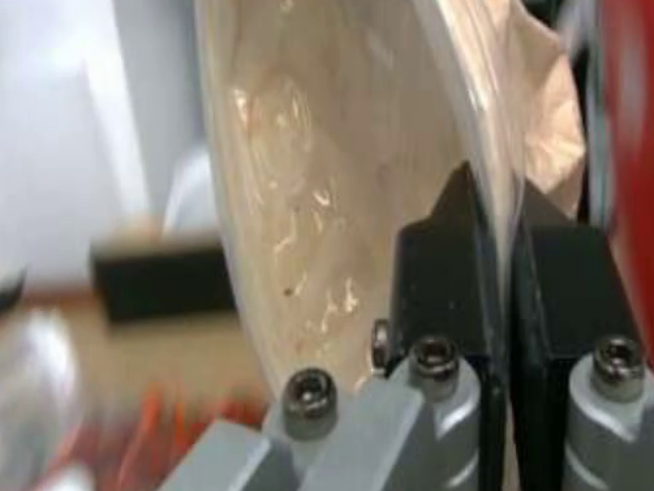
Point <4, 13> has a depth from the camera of 32.0 in.
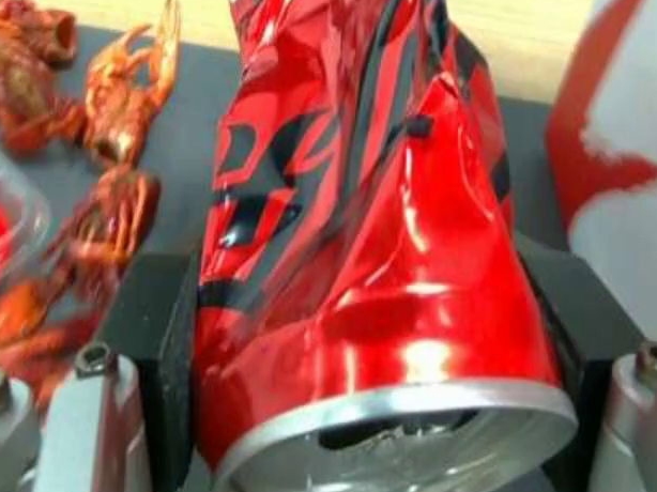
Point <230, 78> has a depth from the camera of 12.8 in.
